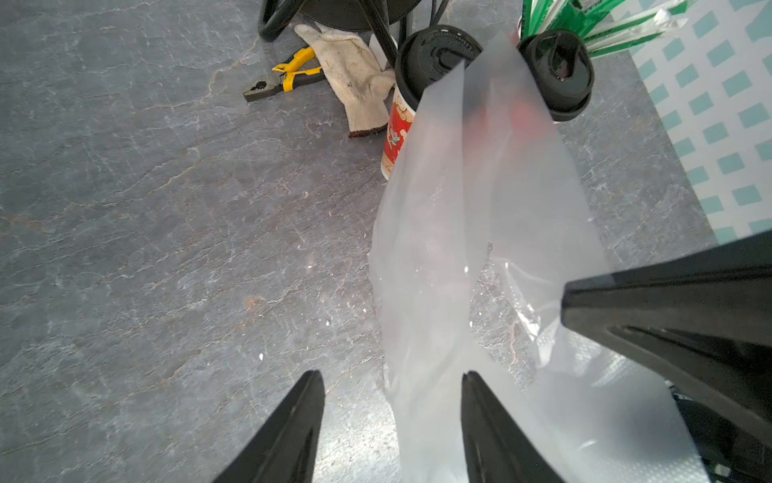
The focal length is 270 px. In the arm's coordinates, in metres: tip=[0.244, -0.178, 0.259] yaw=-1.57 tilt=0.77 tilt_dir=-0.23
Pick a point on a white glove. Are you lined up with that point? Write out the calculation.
White glove: pixel (354, 75)
Spot straight below the gripper: (344, 337)
Gap right in the image ≈ -0.001 m
Gap up in the image ≈ 0.345 m
Image right, in the arm's axes = (cos(yaw), sin(yaw)) = (cos(-1.57), sin(-1.57)) = (0.001, -1.000)
Image up, in the arm's axes = (-sin(yaw), cos(yaw)) = (1.000, 0.001)
Move = gap right * image right + gap up * image up = -0.001 * (0.001, -1.000) + 0.345 * (1.000, 0.001) = (0.345, 0.001) m
Goal = tip + move = (0.244, -0.178) + (0.345, 0.001) = (0.589, -0.177) m
Length of the move = sqrt(0.345^2 + 0.001^2) = 0.345 m
Lined up (within 0.02 m)? 0.345 >= 0.02, so no
